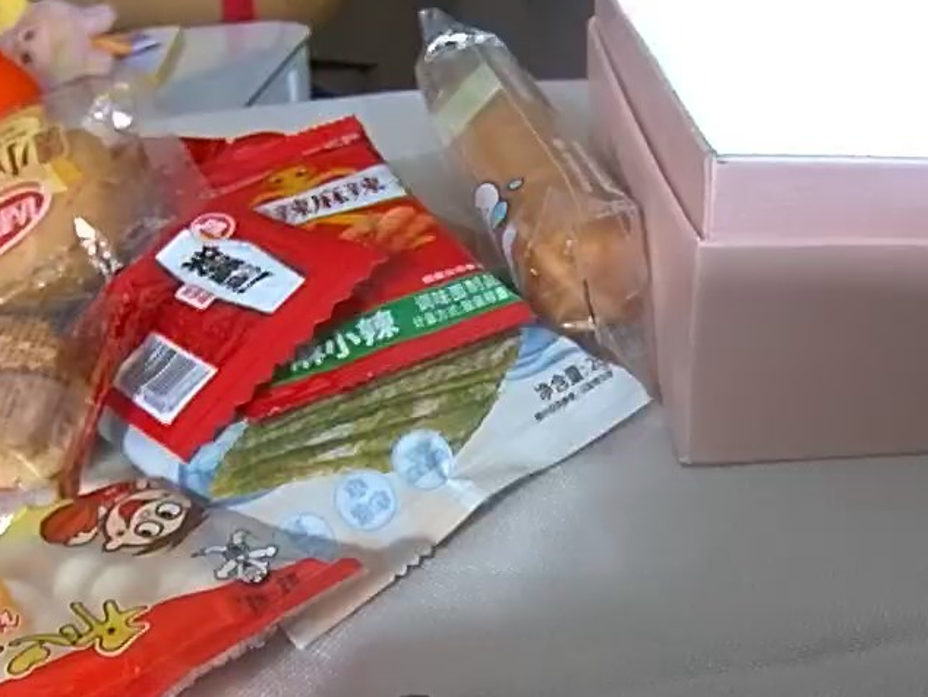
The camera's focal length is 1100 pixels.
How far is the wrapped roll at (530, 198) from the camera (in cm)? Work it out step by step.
Physical size ≈ 3.3 cm
Opposite edges: (481, 227), (597, 161)
Apparent size = sqrt((597 - 481)^2 + (227 - 161)^2) = 133 px
Depth = focal length * physical size / apparent size = 1100 * 3.3 / 133 = 27.3 cm
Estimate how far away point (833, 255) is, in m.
0.20
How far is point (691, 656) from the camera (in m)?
0.18
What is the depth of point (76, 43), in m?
0.88
